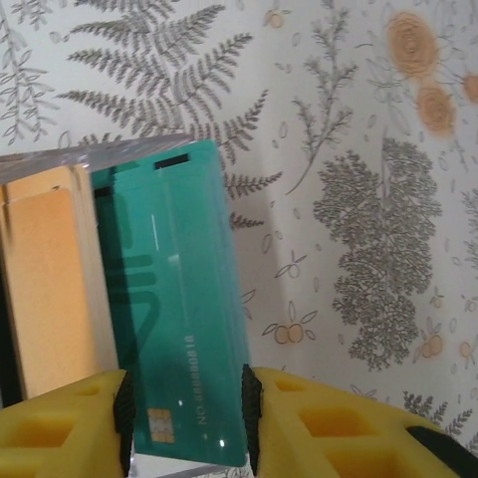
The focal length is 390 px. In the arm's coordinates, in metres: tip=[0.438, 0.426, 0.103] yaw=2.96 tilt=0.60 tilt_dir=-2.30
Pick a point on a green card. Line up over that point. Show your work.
Green card: pixel (172, 289)
Spot straight below the gripper: (157, 360)
Gap right in the picture ≈ 0.003 m
Gap up in the picture ≈ 0.022 m
Picture right, in the arm's axes = (cos(yaw), sin(yaw)) = (cos(2.96), sin(2.96)) = (-0.984, 0.181)
Picture up, in the arm's axes = (-sin(yaw), cos(yaw)) = (-0.181, -0.984)
Move = gap right · picture right + gap up · picture up = 0.003 · (-0.984, 0.181) + 0.022 · (-0.181, -0.984) = (-0.007, -0.021) m
Target = tip + move = (0.438, 0.426) + (-0.007, -0.021) = (0.431, 0.405) m
Distance to move = √((-0.007)² + (-0.021)²) = 0.022 m
Lined up before the move (within 0.02 m)? 0.022 ≥ 0.02, so no
